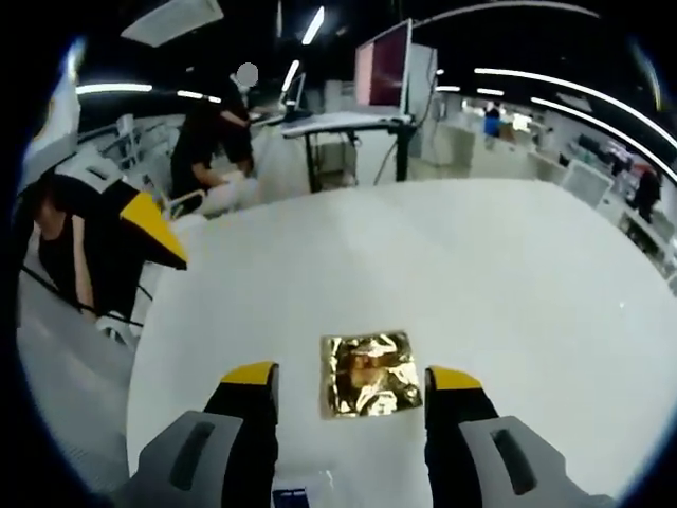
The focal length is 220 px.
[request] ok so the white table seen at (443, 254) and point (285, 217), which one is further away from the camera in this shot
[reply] Point (285, 217)
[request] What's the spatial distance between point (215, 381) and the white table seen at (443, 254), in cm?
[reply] About 25.6 cm
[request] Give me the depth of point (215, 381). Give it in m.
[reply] About 0.128 m
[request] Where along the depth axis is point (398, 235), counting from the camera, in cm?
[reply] About 27.1 cm
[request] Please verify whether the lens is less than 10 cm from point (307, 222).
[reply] Nope
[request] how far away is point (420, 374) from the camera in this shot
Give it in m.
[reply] About 0.135 m
